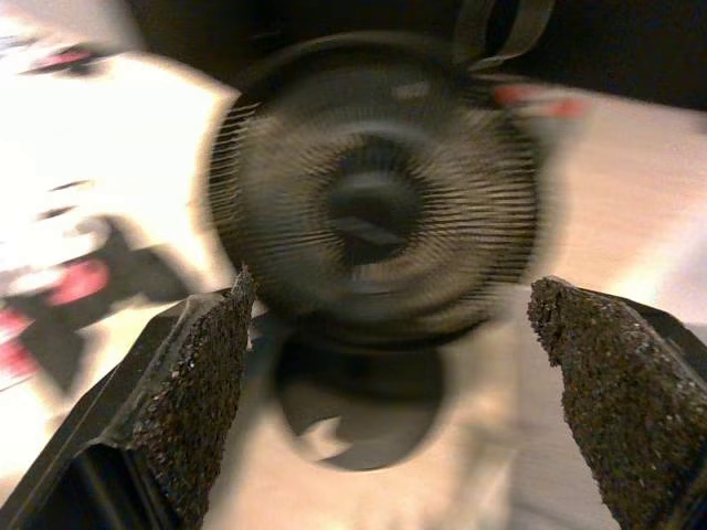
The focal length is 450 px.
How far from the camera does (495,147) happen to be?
1.388 feet

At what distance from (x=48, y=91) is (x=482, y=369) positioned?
2.726 feet

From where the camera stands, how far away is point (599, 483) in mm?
83

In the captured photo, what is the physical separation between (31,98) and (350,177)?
47.5 cm

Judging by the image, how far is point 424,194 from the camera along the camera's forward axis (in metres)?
0.450

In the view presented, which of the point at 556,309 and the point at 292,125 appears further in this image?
the point at 292,125

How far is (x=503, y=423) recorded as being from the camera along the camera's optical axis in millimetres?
807

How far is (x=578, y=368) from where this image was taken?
0.092 m

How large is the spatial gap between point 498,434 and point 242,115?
693mm

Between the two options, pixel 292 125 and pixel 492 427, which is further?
pixel 492 427

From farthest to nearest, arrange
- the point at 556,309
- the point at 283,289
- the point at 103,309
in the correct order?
the point at 283,289 → the point at 103,309 → the point at 556,309

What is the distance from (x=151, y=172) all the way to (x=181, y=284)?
0.141 metres

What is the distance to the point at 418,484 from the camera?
2.558 feet

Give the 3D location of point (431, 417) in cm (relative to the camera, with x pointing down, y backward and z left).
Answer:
(29.2, -81.4, -13.3)

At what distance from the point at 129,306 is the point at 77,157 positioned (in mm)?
218

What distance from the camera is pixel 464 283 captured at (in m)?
0.474

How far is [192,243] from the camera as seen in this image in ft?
1.527

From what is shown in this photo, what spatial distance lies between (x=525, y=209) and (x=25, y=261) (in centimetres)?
47.2

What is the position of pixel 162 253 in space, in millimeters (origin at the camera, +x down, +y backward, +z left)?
(-4, -445, 195)

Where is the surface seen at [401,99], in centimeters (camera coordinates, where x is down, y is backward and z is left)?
(-14.5, -41.3, -4.0)

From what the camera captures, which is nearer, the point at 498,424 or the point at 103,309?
the point at 103,309

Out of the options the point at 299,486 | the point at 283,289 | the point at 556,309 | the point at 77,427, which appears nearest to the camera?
the point at 77,427

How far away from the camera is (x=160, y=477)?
64 mm
